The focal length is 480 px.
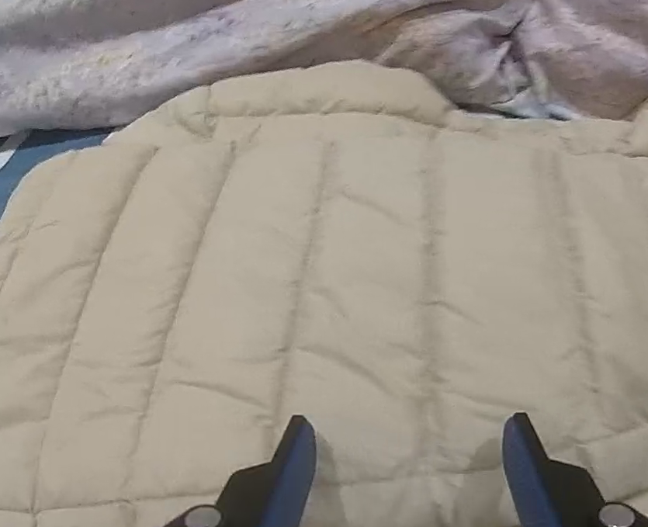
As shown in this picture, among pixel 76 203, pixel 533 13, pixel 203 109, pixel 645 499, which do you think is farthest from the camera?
pixel 533 13

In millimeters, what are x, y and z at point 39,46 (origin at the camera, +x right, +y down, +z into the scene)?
(-234, -175, 305)

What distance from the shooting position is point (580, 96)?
303 millimetres

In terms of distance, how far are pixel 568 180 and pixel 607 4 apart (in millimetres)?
211

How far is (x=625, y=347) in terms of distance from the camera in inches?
5.29

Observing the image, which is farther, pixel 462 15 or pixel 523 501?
pixel 462 15

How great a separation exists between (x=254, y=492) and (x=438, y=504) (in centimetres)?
6.7

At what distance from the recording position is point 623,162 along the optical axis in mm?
180

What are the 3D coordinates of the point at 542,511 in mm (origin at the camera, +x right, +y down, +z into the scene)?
(40, 47, 75)

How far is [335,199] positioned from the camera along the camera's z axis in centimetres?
18.8

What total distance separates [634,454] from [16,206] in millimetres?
278

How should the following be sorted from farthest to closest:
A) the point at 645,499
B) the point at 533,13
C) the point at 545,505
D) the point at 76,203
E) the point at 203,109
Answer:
the point at 533,13 > the point at 203,109 > the point at 76,203 > the point at 645,499 > the point at 545,505

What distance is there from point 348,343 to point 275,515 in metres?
0.07

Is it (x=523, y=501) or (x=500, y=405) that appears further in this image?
(x=500, y=405)

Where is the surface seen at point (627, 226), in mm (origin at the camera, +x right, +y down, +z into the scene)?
(115, -17, 157)

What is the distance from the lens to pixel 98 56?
1.018 ft

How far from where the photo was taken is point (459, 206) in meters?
0.17

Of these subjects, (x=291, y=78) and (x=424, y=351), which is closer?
(x=424, y=351)

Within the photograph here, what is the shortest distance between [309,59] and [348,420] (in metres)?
0.25

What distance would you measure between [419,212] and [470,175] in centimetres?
2.8

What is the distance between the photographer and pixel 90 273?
0.18 m

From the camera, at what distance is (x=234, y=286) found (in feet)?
0.56

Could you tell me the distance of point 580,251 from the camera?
0.15m
